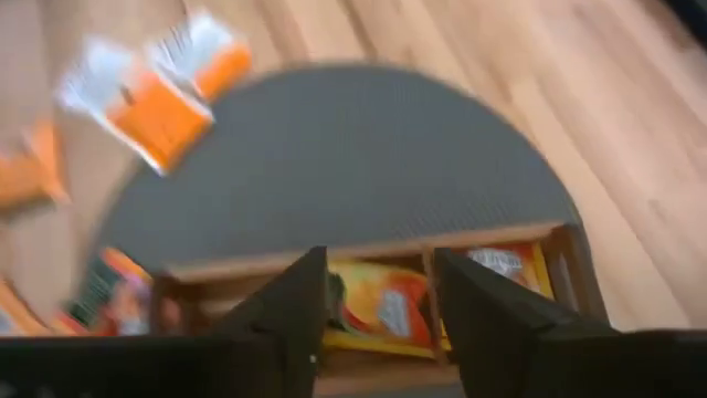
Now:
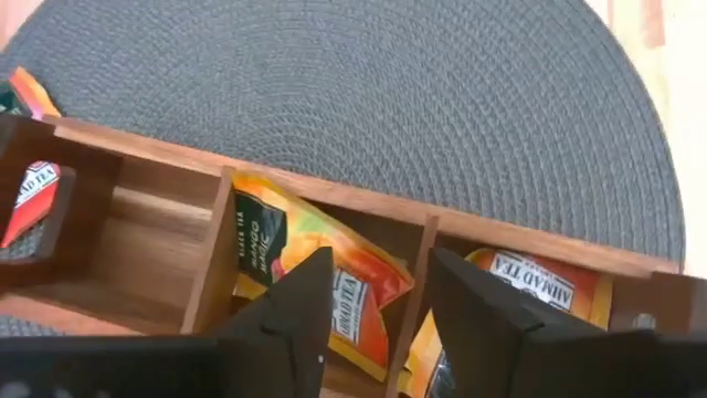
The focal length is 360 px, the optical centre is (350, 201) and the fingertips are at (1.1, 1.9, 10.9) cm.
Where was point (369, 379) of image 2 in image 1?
[427, 357]
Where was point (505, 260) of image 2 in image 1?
[474, 253]
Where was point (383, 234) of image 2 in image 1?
[404, 263]
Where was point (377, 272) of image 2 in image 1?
[409, 287]
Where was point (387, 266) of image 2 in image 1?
[411, 281]
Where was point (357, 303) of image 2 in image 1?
[403, 308]
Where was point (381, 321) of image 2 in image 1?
[421, 317]
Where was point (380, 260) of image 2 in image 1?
[409, 279]
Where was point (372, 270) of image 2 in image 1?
[405, 286]
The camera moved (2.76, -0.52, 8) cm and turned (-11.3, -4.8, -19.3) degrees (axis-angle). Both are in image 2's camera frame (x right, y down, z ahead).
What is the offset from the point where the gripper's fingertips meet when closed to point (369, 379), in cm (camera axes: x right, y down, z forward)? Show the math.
Same point in image 1: (427, 357)
Lens distortion: small
Without the rotation = (427, 357) rotated by (11.3, 4.8, 19.3) degrees = (410, 301)
Disparity in y = 301 - 379 = -78 px
Pixels from centre = 301 - 201 = 100 px
Depth = (focal length × move down - pixels from centre × move ahead) / disparity = (360 × (-0.52) - 100 × 8) / (-78) = (-187.2 - 800) / (-78) = -987.2 / (-78) = 12.7 cm
Right of the camera = (x - centre x) × depth / focal length = (369 - 350) × 12.7 / 360 = 0.7 cm
Down from the camera = (y - centre y) × depth / focal length = (379 - 201) × 12.7 / 360 = 6.3 cm
Offset = (right, down, depth) - fingertips = (0.7, 6.3, 12.7) - (1.1, 1.9, 10.9) = (-0.4, 4.4, 1.8) cm
Between the fingers? no
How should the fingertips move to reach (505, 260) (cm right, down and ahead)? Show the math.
Same point in image 1: (474, 253)
Lens distortion: small
Without the rotation = (474, 253) rotated by (11.3, 4.8, 19.3) degrees = (493, 227)
Disparity in y = 227 - 260 = -33 px
Pixels from centre = 227 - 201 = 26 px
Depth = (focal length × move down - pixels from centre × move ahead) / disparity = (360 × (-0.52) - 26 × 8) / (-33) = (-187.2 - 208) / (-33) = -395.2 / (-33) = 12.0 cm
Right of the camera = (x - centre x) × depth / focal length = (505 - 350) × 12.0 / 360 = 5.2 cm
Down from the camera = (y - centre y) × depth / focal length = (260 - 201) × 12.0 / 360 = 2.0 cm
Offset = (right, down, depth) - fingertips = (5.2, 2.0, 12.0) - (1.1, 1.9, 10.9) = (4.1, 0.1, 1.1) cm
Between the fingers? maybe
